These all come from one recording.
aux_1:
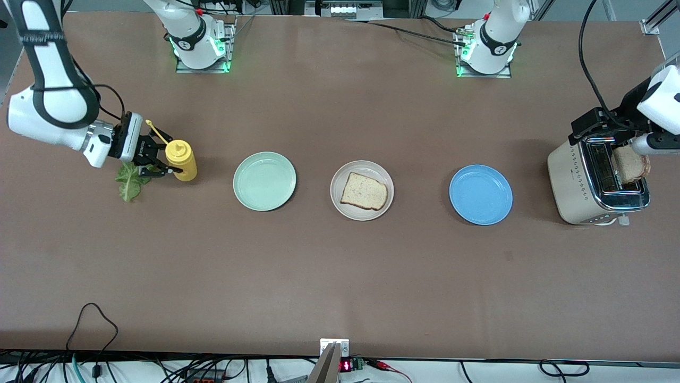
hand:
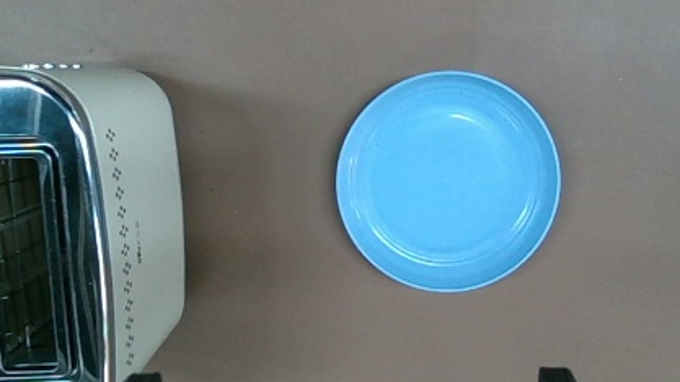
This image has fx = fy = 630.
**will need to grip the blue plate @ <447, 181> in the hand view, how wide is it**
The blue plate @ <447, 181> in the hand view is approximately 20.1 centimetres in width.

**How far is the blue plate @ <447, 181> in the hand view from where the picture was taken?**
The distance between the lens and the blue plate @ <447, 181> in the hand view is 57.5 centimetres.

